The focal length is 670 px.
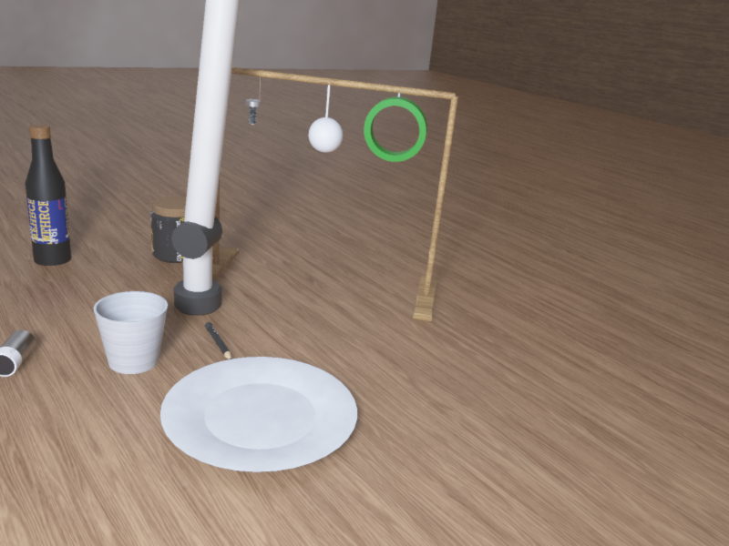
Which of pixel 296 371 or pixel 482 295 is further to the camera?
pixel 482 295

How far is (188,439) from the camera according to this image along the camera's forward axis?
731 mm

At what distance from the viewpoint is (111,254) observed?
1.20m

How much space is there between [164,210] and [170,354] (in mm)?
334

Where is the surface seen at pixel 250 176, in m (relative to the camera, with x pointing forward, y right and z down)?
(1.751, -0.300, -0.255)

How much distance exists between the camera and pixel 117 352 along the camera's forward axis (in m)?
0.84

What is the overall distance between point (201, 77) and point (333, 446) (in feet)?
1.68

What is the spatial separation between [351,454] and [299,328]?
297 mm

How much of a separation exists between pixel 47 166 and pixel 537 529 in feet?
2.98

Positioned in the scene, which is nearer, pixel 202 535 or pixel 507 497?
pixel 202 535

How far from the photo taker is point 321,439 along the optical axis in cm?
75.6

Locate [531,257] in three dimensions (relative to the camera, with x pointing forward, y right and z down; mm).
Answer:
(1387, 348, -31)

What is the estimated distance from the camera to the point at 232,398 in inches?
32.46

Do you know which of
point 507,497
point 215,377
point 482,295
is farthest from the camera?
point 482,295

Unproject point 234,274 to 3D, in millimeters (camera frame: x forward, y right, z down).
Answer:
(1173, -228, 2)

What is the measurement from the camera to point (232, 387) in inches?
33.30

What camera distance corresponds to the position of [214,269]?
3.783 feet

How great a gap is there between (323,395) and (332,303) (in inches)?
11.19

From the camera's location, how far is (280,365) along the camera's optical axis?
889mm

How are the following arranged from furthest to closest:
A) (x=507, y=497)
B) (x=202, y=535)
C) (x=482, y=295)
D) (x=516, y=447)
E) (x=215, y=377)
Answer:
(x=482, y=295)
(x=215, y=377)
(x=516, y=447)
(x=507, y=497)
(x=202, y=535)

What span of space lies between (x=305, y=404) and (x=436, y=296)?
1.358 ft

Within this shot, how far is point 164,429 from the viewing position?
741 mm
